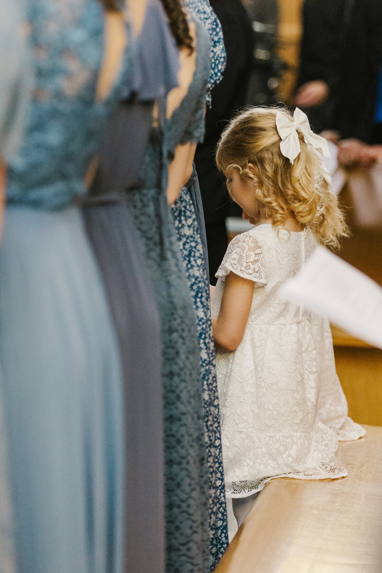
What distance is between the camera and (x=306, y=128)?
12.3 feet

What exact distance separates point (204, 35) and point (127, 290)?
570 mm

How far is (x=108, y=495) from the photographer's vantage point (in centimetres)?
211

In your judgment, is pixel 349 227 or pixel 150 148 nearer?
pixel 150 148

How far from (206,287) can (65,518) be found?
3.71 ft

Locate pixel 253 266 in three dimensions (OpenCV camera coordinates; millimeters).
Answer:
(160, -50, 3523)

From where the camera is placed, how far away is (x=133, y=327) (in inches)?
86.5

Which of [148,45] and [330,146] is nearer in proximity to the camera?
[148,45]

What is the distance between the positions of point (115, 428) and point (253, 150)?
1.70 m

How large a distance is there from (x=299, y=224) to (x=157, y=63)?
66.6 inches

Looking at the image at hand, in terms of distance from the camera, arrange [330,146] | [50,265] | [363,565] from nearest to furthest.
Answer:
[50,265] → [363,565] → [330,146]

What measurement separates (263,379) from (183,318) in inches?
49.5

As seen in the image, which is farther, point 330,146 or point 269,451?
point 330,146

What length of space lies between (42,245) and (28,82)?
27cm

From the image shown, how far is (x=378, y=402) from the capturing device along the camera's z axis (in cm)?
557

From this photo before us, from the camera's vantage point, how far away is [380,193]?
709cm

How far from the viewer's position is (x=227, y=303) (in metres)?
3.57

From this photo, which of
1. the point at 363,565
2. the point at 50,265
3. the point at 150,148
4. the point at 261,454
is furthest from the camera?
the point at 261,454

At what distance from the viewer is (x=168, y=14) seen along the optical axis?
228cm

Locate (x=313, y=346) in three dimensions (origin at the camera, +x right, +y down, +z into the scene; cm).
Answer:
(35, 17, 389)

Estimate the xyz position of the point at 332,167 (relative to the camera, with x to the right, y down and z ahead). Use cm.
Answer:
(68, -57, 664)

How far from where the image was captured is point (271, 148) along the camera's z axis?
143 inches

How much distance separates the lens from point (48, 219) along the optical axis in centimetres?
193
